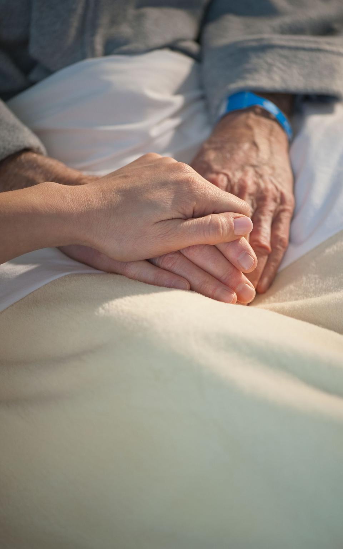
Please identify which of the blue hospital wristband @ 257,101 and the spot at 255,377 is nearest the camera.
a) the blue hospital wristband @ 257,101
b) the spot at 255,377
b
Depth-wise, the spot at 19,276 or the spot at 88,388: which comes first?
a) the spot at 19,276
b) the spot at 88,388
b
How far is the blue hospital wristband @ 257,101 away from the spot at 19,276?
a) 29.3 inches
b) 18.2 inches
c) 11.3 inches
c
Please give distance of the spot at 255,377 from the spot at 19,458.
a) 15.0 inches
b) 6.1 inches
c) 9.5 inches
b
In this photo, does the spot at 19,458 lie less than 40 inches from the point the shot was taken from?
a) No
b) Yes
b
